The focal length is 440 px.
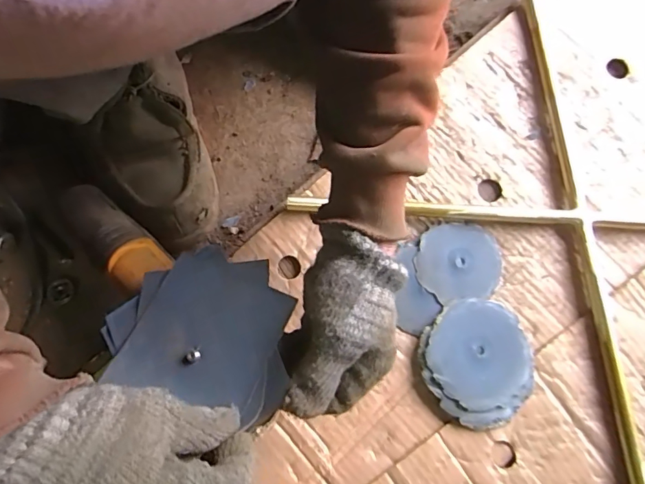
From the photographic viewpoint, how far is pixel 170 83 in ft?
1.514

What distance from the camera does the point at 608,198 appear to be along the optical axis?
0.467 meters

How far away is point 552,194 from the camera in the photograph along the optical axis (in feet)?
1.558

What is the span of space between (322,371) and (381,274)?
0.077 m

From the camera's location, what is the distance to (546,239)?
1.519 ft

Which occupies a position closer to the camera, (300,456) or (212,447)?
(212,447)

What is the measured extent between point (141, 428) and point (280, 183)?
0.328 m

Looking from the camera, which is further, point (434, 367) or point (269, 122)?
point (269, 122)

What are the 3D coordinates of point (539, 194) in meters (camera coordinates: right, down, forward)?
(0.236, -0.051, 0.475)

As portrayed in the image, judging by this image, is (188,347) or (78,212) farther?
(78,212)

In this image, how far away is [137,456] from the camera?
8.95 inches

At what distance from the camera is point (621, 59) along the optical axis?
0.504 m

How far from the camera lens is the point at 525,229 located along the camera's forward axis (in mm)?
465

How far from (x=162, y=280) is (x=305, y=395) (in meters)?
0.161

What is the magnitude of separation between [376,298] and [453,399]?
0.182 meters

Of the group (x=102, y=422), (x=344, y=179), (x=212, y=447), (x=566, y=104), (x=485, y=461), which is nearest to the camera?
(x=102, y=422)

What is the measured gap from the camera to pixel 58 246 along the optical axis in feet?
1.615

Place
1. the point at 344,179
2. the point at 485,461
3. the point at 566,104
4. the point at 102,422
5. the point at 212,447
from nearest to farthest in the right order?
the point at 102,422 < the point at 212,447 < the point at 344,179 < the point at 485,461 < the point at 566,104

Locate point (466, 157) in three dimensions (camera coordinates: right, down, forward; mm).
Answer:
(159, -93, 481)

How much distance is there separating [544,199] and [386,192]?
0.255 m

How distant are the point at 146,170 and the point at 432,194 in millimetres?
310

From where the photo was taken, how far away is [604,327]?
0.431 meters

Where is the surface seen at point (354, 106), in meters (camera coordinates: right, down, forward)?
(0.022, -0.094, 0.303)
